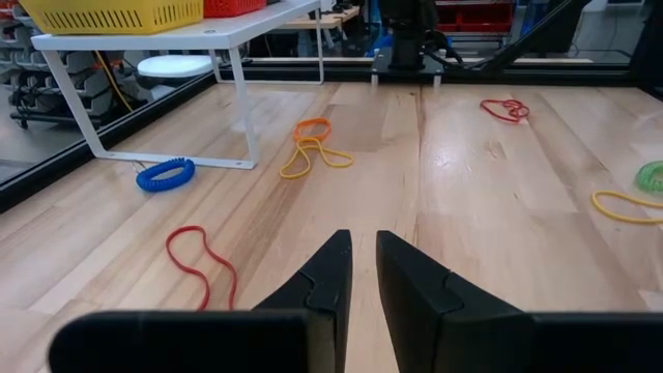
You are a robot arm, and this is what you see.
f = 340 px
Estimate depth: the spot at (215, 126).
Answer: About 472 mm
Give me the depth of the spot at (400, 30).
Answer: About 554 mm
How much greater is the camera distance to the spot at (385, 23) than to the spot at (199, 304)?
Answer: About 340 mm
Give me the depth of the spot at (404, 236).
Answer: About 265 mm
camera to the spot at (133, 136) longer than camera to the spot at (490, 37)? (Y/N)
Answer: N
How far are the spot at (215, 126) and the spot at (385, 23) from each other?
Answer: About 329 mm
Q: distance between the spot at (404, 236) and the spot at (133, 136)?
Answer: About 400 mm
